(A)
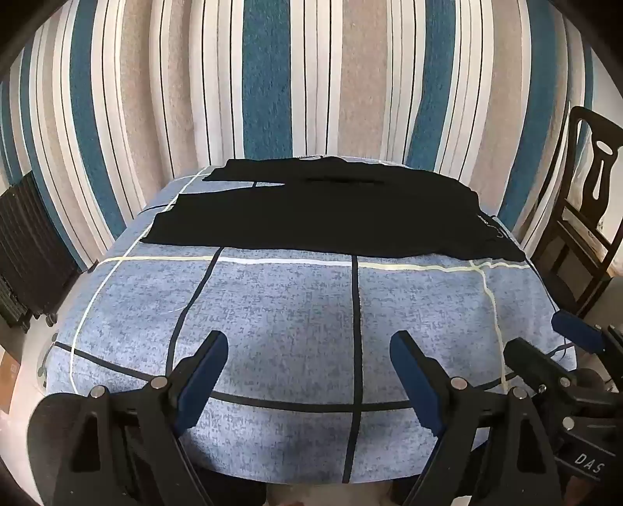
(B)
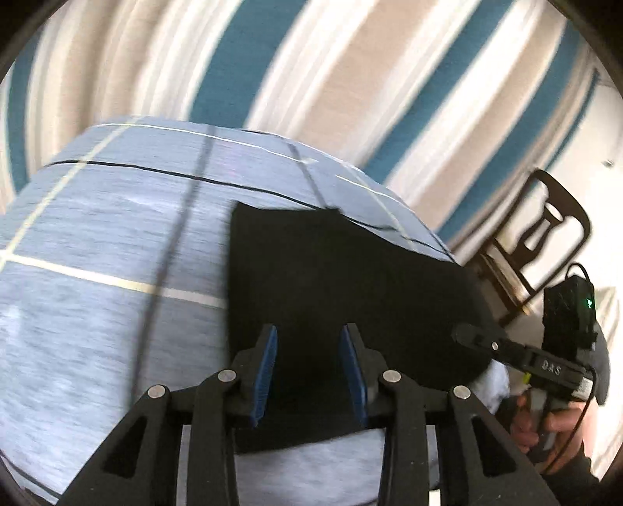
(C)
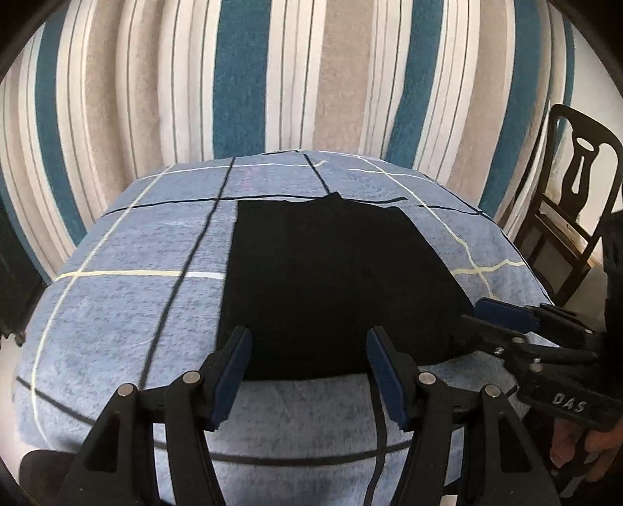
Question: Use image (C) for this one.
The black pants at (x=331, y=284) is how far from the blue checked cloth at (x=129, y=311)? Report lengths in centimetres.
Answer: The straight-line distance between the blue checked cloth at (x=129, y=311) and the black pants at (x=331, y=284) is 18.2 cm.

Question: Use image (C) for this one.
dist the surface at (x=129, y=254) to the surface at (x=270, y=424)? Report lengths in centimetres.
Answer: The estimated distance from the surface at (x=270, y=424) to the surface at (x=129, y=254) is 23.4 cm.

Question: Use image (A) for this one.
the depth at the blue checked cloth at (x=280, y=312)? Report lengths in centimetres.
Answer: The blue checked cloth at (x=280, y=312) has a depth from the camera of 23.1 cm.

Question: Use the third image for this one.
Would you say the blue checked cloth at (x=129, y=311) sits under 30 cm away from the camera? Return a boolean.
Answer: True

